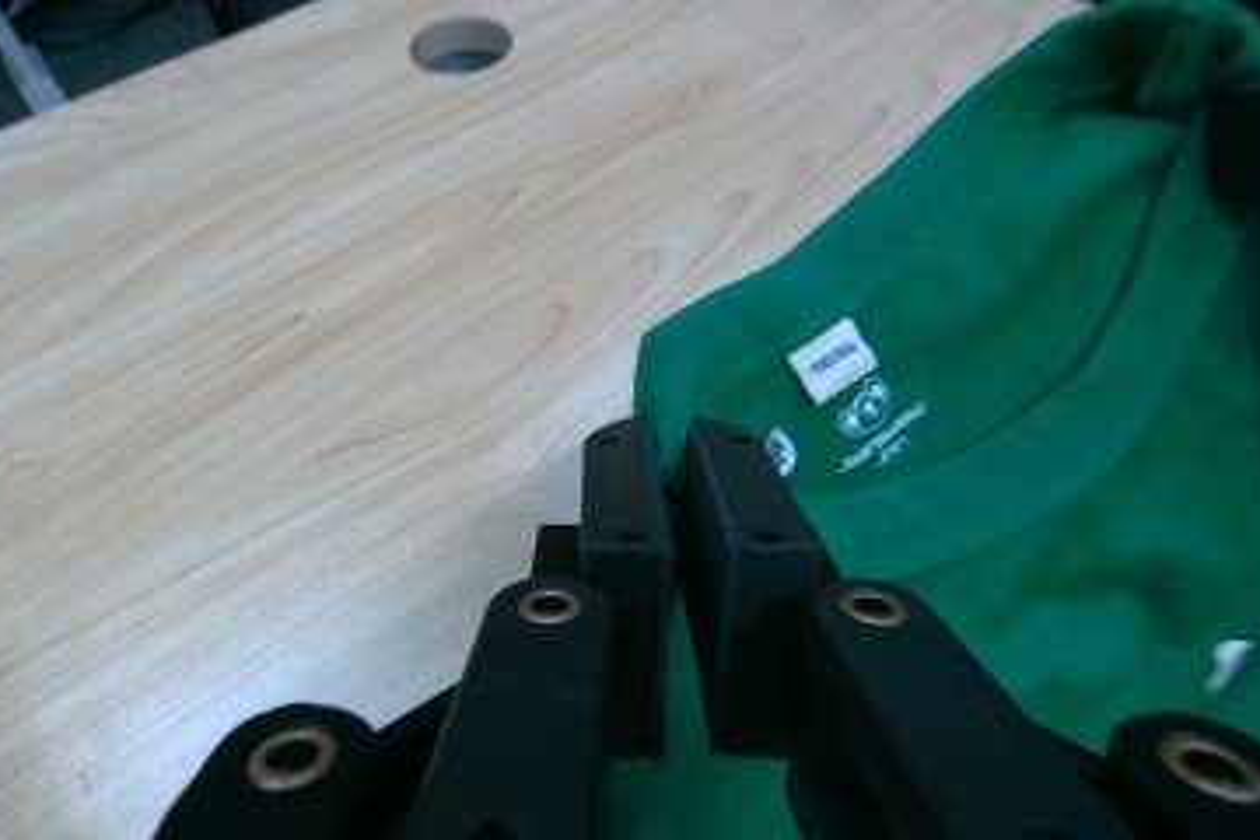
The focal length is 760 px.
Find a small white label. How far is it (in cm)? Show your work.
Location: (834, 358)
Edge pixels: (803, 381), (862, 343)
Apparent size = √((862 - 803)² + (381 - 343)²) = 70 px
Real size ≈ 1.4 cm
Depth = focal length · real size / apparent size = 760 · 1.4 / 70 = 15.2 cm
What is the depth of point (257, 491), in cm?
23.4
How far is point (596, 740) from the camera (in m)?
0.054
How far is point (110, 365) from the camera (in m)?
0.264
